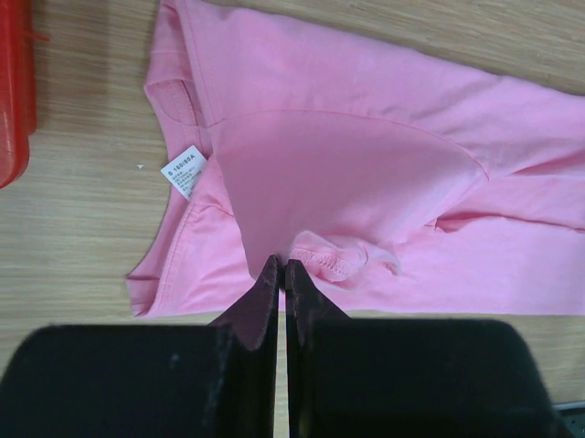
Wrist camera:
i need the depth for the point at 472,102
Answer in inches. 11.7 in
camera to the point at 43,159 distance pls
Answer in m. 0.237 m
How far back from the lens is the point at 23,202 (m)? 0.243 m
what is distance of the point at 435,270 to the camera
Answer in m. 0.364 m
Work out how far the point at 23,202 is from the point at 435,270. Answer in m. 0.356 m
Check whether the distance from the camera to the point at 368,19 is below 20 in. Yes
